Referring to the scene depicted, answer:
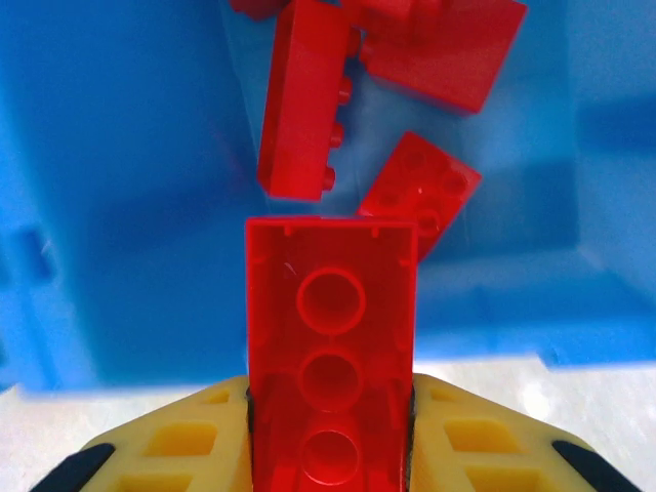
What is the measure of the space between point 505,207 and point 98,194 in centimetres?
14.2

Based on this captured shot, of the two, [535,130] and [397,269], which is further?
[535,130]

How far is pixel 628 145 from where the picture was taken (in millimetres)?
120

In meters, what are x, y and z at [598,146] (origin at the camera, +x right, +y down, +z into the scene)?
(0.095, -0.035, 0.138)

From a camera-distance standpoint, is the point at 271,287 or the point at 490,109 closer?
the point at 271,287

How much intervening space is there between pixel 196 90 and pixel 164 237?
55mm

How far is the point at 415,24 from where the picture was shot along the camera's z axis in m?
0.108

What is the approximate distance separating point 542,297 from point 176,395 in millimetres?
192

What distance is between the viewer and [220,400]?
3.07 inches

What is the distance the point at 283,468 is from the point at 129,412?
0.203 meters

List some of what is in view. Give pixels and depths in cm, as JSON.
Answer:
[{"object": "blue bin", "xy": [113, 185], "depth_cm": 9.2}, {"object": "red brick", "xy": [330, 349], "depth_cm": 7.2}]

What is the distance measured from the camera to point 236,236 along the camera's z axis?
0.473 ft

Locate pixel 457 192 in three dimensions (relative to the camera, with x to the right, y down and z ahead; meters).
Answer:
(0.048, -0.020, 0.143)

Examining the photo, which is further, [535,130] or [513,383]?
[513,383]

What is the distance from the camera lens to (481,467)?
2.21 inches

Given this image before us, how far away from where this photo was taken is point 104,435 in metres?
0.066

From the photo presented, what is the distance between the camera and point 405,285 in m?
0.073

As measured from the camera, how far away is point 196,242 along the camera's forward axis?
0.398ft
